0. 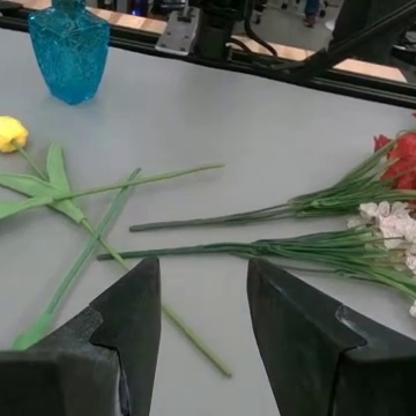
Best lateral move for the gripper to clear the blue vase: right.
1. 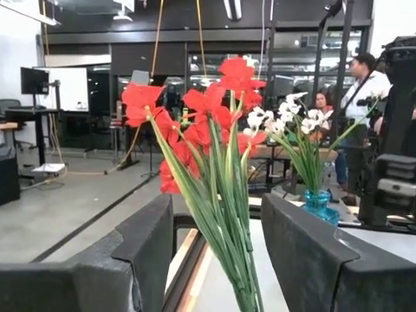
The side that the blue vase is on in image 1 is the right.
